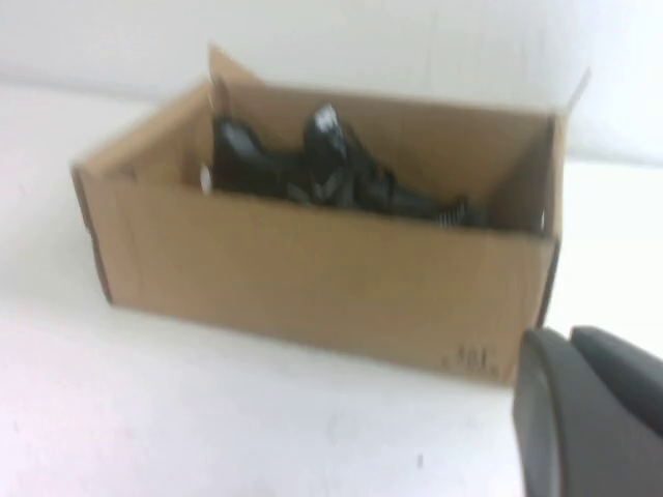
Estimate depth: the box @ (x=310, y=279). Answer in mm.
The z-distance from the camera to the box @ (x=310, y=279) is 421 millimeters.
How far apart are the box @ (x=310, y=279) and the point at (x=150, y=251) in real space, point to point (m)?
Taking depth into account, the box @ (x=310, y=279) and the point at (x=150, y=251) are 0.123 meters apart.
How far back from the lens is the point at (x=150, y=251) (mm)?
The z-distance from the camera to the point at (x=150, y=251) is 454 millimeters.
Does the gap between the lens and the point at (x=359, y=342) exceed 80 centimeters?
nope
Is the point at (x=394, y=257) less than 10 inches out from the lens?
nope
